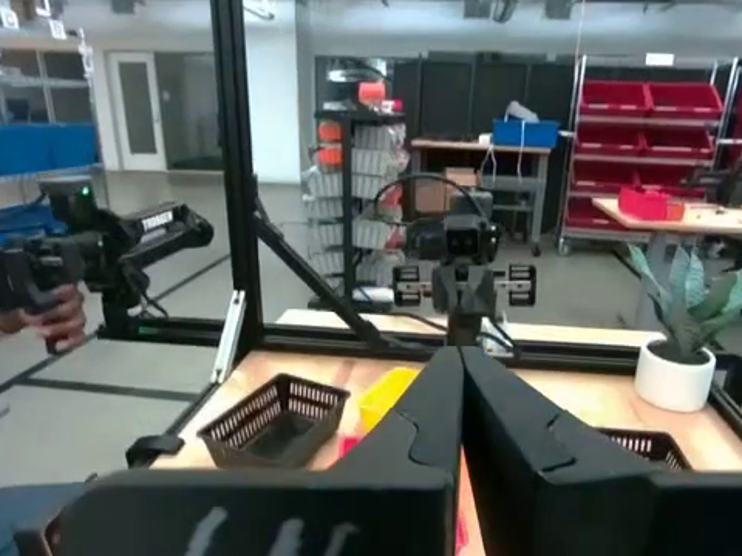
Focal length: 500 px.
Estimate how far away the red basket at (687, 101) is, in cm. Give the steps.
True size ≈ 51.0 cm
Opposite edges: (653, 101), (721, 101)
Apparent size = 721 − 653 = 68 px
Distance = focal length × true size ÷ apparent size = 500 × 51.0 ÷ 68 = 375.0 cm
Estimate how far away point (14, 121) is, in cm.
331.1
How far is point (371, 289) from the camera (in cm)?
293.9
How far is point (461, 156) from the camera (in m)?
4.24
